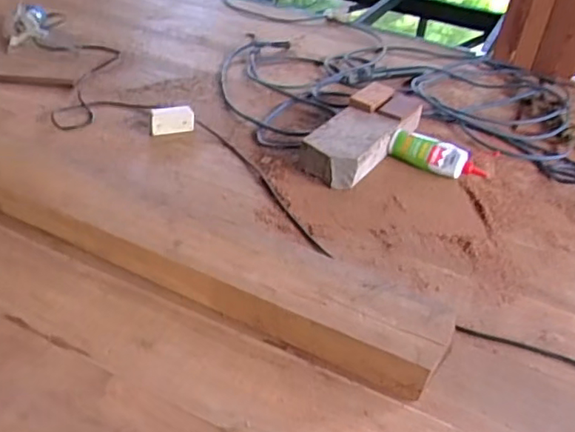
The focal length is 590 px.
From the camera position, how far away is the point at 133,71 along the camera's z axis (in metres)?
1.66

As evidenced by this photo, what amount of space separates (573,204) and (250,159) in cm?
72.0

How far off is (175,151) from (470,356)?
2.554ft

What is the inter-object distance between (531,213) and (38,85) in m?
1.25

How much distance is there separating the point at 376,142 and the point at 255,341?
590 mm

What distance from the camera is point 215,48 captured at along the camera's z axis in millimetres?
1832

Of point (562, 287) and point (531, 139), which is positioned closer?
point (562, 287)

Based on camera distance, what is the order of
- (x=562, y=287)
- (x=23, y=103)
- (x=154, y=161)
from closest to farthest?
(x=562, y=287) < (x=154, y=161) < (x=23, y=103)

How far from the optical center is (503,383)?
0.91 metres

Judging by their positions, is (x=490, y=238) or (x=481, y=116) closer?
(x=490, y=238)

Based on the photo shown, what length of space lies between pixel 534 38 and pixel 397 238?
0.96 metres

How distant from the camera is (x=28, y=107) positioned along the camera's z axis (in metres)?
1.44

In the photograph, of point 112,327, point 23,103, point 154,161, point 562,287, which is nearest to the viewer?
point 112,327

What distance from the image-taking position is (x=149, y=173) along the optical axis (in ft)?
4.21

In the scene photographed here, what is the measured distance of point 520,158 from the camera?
1.42 metres

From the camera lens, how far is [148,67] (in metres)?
1.69

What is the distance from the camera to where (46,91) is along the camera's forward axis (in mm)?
1518

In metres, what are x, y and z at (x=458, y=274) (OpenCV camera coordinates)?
(0.314, 0.108, 1.092)

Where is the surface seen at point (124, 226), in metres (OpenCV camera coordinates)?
(-0.280, 0.018, 1.009)

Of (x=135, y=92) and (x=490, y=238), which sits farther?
(x=135, y=92)

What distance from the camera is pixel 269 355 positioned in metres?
0.93

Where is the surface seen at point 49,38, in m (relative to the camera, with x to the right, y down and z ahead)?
(-0.695, -0.518, 1.716)

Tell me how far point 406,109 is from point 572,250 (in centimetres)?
51.4
